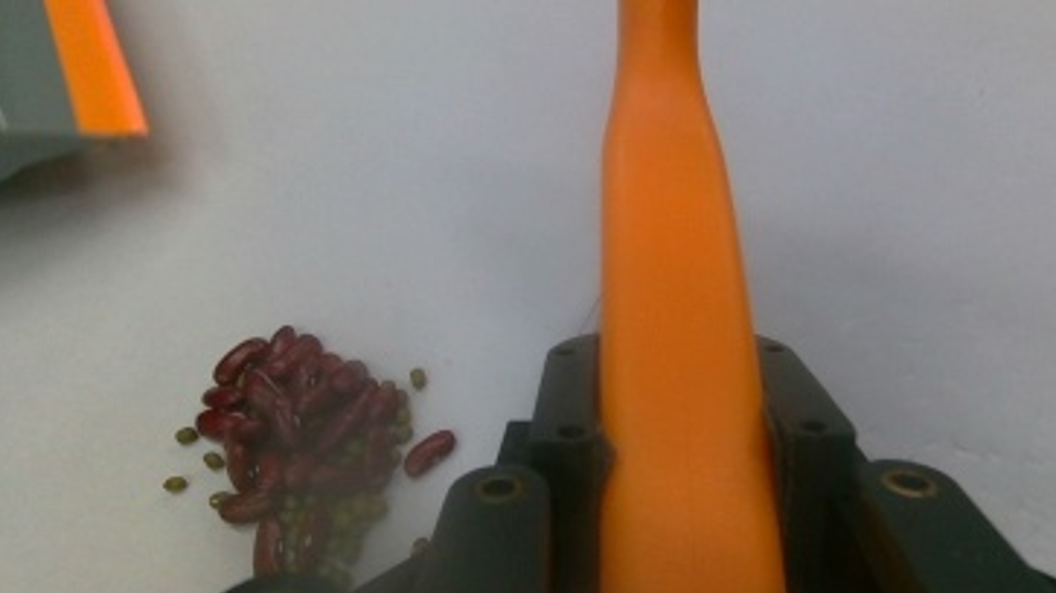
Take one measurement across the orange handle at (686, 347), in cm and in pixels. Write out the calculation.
Physical size ≈ 2.1 cm
Edge pixels: (602, 350), (750, 345)
Size in pixels = √((750 − 602)² + (350 − 345)²) = 148 px
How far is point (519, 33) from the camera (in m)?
0.25
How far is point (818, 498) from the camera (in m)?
0.08
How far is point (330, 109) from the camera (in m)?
0.23
